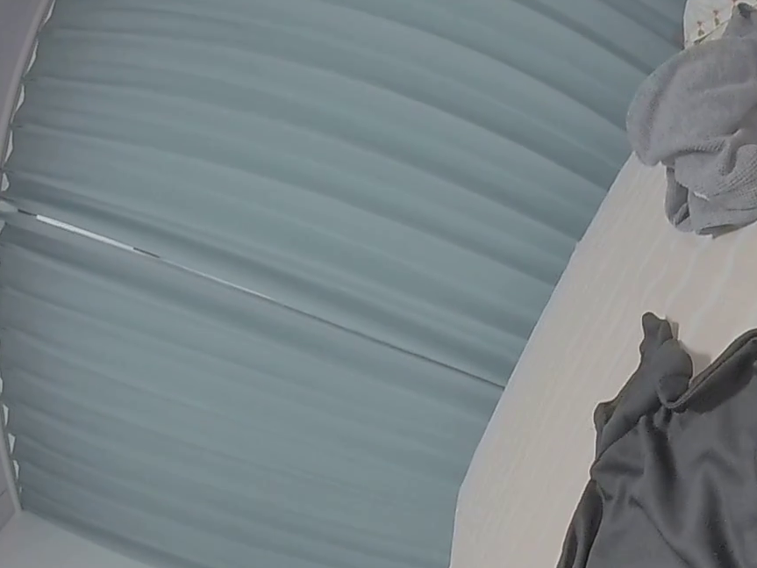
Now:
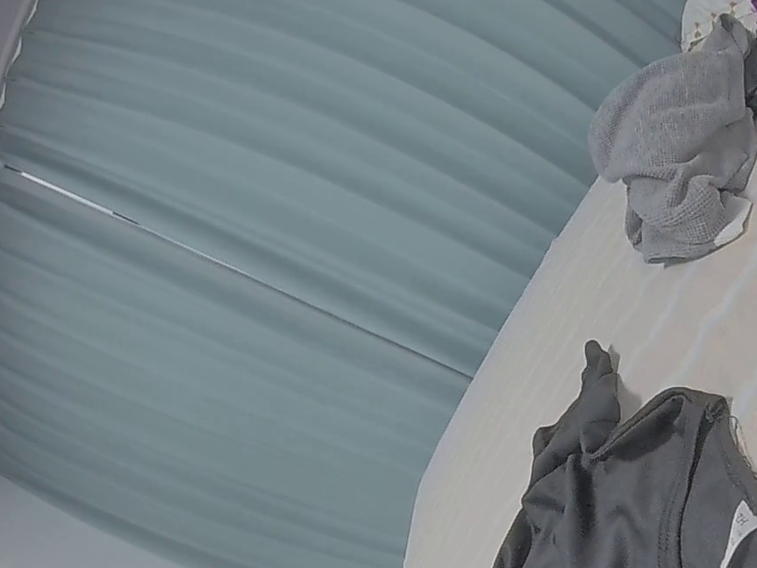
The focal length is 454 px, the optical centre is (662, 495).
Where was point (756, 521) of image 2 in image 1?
out of view
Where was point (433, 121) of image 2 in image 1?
[446, 137]
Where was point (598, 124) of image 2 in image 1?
[636, 112]
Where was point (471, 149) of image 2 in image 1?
[486, 162]
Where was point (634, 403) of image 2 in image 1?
[704, 358]
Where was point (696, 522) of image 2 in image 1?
out of view
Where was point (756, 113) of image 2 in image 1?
out of view
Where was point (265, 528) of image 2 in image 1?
[303, 549]
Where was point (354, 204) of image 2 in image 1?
[375, 223]
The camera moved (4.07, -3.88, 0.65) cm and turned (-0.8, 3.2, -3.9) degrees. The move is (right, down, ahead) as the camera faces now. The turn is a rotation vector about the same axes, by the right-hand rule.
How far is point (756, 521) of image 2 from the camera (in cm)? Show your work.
In image 1: out of view, so can't triangulate
Depth by eye ≈ 20.0 cm
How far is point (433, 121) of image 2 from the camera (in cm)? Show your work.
In image 1: (446, 137)
Lens distortion: too large to triangulate
Depth by eye ≈ 101.7 cm
